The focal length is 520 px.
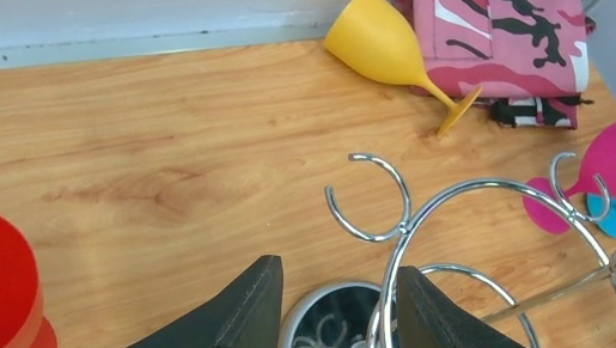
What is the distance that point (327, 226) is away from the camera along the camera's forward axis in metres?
0.50

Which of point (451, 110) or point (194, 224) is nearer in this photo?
point (194, 224)

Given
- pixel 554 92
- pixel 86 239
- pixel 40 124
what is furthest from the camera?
pixel 554 92

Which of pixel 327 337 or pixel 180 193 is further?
pixel 180 193

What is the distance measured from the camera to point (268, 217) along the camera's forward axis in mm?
488

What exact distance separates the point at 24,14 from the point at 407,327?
491mm

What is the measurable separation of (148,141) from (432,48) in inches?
13.11

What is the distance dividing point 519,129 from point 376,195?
0.25 meters

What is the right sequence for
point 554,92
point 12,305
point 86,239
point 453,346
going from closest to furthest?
point 453,346, point 12,305, point 86,239, point 554,92

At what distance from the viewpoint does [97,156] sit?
464 mm

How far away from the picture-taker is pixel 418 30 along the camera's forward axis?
596 millimetres

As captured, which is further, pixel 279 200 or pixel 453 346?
pixel 279 200

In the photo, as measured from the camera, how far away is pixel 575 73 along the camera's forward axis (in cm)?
62.4

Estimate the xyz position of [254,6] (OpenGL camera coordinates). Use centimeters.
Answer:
(-5.8, 18.3, -58.2)

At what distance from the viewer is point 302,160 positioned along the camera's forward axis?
1.736ft

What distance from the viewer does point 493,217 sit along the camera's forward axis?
57.5cm

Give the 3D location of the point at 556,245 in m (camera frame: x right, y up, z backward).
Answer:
(0.294, -0.084, -0.587)

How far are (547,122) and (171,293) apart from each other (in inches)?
20.01

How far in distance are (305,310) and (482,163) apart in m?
0.30

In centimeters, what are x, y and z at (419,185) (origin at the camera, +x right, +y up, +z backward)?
(12.3, -1.3, -56.2)

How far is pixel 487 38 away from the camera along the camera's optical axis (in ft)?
2.00

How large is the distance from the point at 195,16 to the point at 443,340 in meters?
0.53

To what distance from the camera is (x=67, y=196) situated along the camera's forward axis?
0.44m
